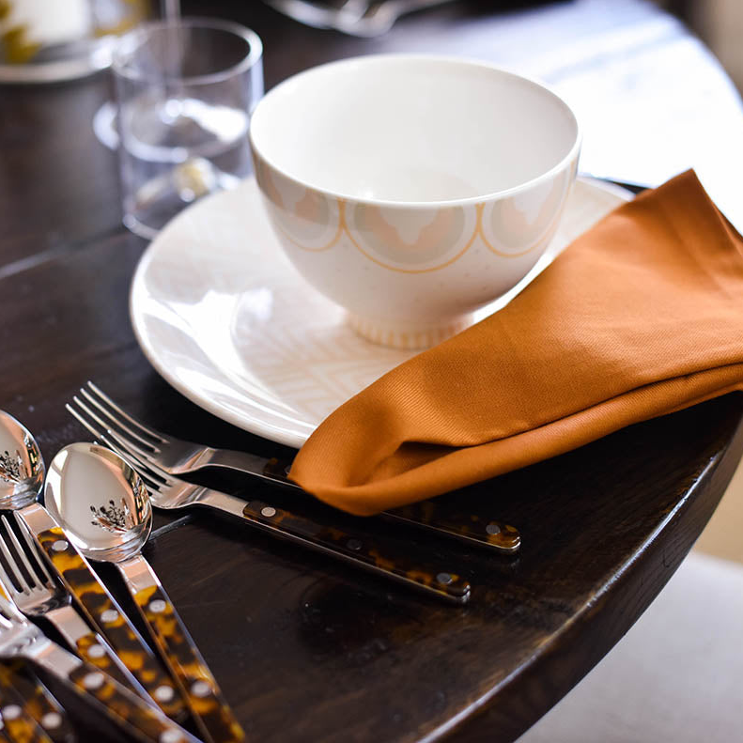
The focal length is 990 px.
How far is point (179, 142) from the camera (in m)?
0.805
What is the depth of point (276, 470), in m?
0.475
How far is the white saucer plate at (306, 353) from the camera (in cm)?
57.0
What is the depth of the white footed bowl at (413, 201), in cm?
56.4
